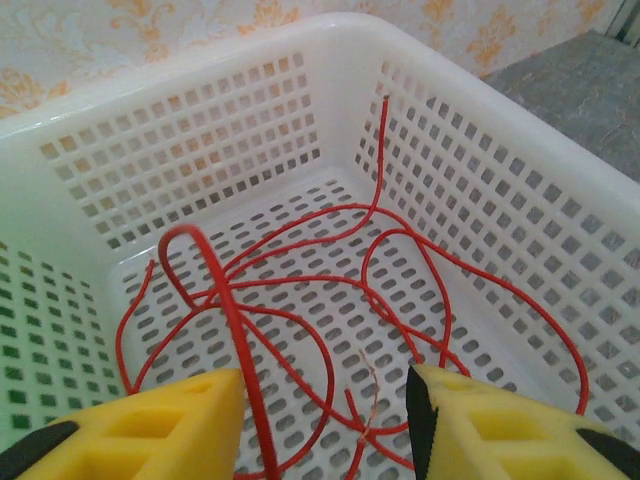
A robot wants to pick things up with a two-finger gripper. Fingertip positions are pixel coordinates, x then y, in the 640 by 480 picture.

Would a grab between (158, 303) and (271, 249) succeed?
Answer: Yes

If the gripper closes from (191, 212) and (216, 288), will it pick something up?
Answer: No

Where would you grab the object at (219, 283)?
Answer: [[185, 284], [244, 257]]

